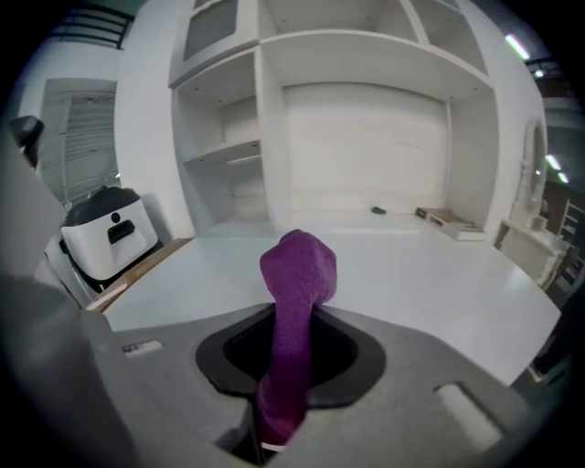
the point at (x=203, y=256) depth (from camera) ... 30.3 centimetres
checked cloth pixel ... Not in frame
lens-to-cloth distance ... 10.3 centimetres
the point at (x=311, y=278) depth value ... 10.0 centimetres
